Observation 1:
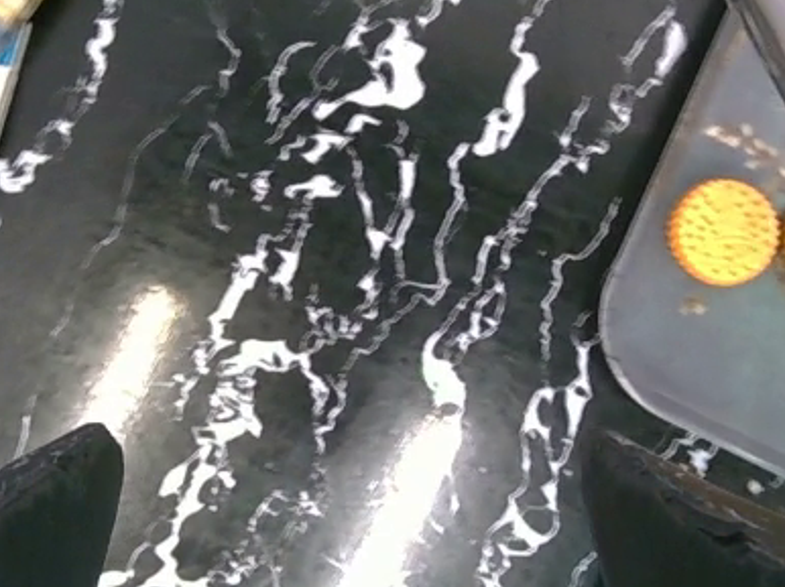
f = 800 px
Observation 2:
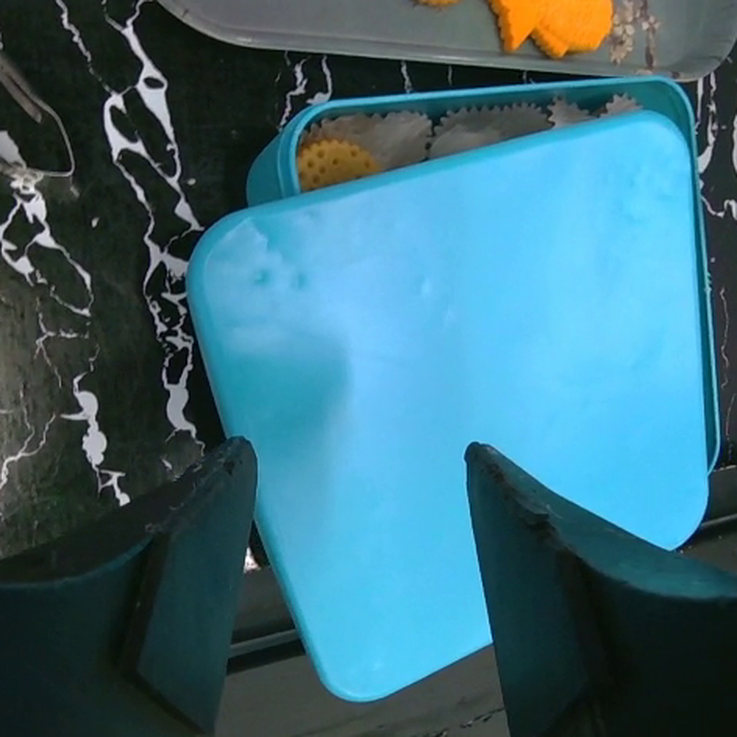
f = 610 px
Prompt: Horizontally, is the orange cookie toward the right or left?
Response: right

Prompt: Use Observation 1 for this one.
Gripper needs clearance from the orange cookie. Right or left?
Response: left

